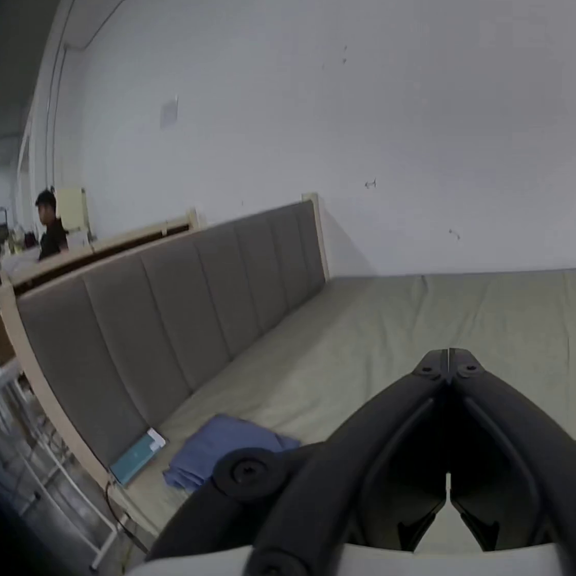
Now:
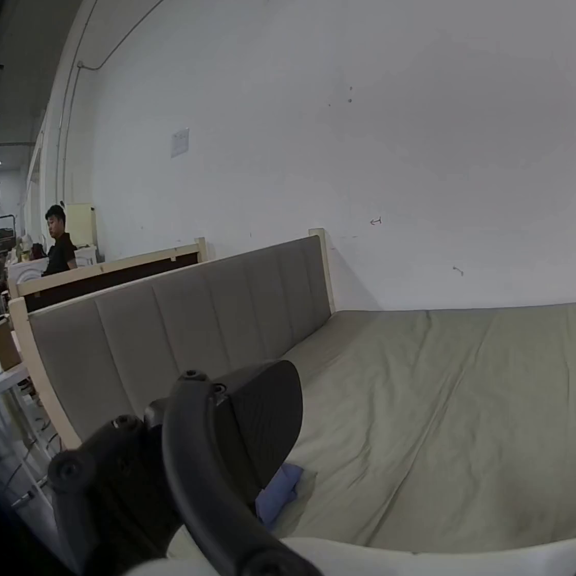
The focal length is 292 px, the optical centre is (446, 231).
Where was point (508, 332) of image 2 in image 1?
[505, 297]
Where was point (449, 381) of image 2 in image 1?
[447, 345]
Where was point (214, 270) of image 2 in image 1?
[205, 238]
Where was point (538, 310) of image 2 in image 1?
[535, 275]
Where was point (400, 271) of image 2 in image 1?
[395, 235]
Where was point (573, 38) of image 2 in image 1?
[575, 3]
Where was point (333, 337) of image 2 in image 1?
[328, 304]
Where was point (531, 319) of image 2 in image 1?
[528, 284]
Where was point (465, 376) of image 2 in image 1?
[463, 341]
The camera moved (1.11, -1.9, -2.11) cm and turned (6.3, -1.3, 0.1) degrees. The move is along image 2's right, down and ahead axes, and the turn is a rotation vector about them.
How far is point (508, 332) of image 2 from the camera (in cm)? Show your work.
Match in image 1: (505, 297)
Lens distortion: small
Without the rotation = (505, 297) rotated by (-6.3, 1.3, -0.1) degrees = (514, 332)
Disparity in x = 514 − 508 = 6 px, too small to triangulate
Estimated depth ≈ 93.0 cm
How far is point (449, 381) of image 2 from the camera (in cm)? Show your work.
Match in image 1: (447, 345)
Lens distortion: too large to triangulate
Estimated depth ≈ 68.1 cm
